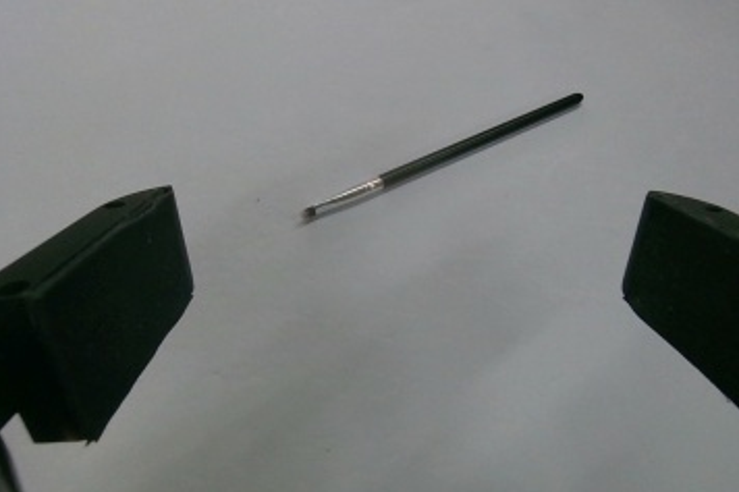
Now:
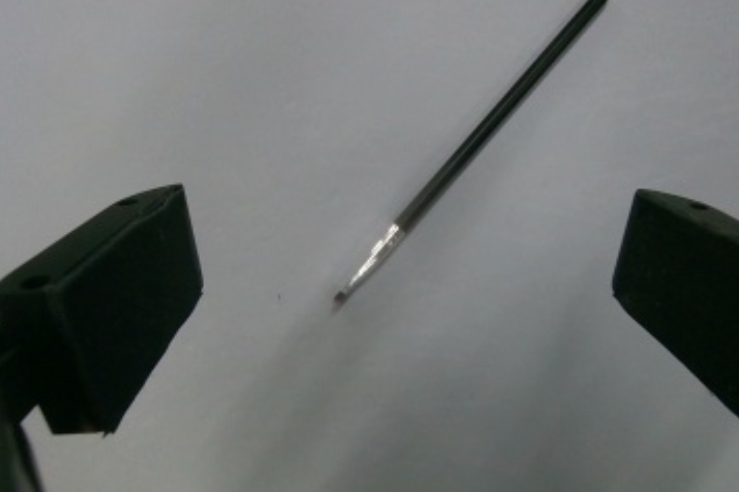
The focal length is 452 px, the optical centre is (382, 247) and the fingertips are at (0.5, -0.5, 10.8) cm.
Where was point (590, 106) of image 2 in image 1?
[552, 159]
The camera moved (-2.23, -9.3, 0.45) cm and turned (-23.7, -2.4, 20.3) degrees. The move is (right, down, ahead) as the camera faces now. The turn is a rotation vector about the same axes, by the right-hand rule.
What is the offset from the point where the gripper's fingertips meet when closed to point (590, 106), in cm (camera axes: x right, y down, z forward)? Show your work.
Match in image 1: (552, 159)
Lens distortion: small
Corrected for the turn = (552, 159) rotated by (23.7, 2.4, -20.3) degrees = (526, -144)
Parallax in y = -144 − 106 = -250 px
Pixels from centre = -144 − 247 = -391 px
Depth = (focal length × move down − pixels from centre × move ahead) ÷ parallax = (452 × (-9.3) − (-391) × 0.45) ÷ (-250) = (-4203.6 − (-175.95)) ÷ (-250) = -4027.65 ÷ (-250) = 16.1 cm
Right of the camera = (x − centre x) × depth ÷ focal length = (590 − 382) × 16.1 ÷ 452 = 7.4 cm
Down from the camera = (y − centre y) × depth ÷ focal length = (106 − 247) × 16.1 ÷ 452 = -5.0 cm
From the fingertips = (right, down, depth) − fingertips = (7.4, -5.0, 16.1) − (0.5, -0.5, 10.8) = (6.9, -4.5, 5.3) cm
Between the fingers? no
